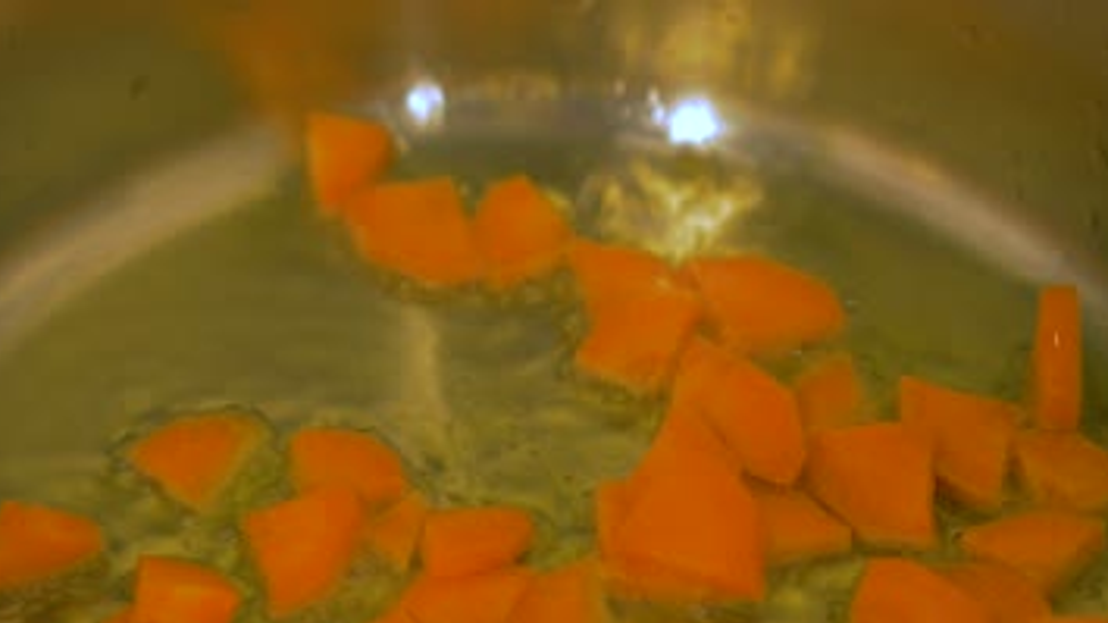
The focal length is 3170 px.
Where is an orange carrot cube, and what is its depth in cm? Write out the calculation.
Location: (765, 305)
Opposite edges: (687, 277), (843, 327)
Apparent size = √((843 - 687)² + (327 - 277)²) = 164 px
Physical size ≈ 2.2 cm
Distance = focal length × physical size / apparent size = 3170 × 2.2 / 164 = 42.5 cm
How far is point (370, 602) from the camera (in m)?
0.38
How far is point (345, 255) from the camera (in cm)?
43.3
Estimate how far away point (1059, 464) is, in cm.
40.0
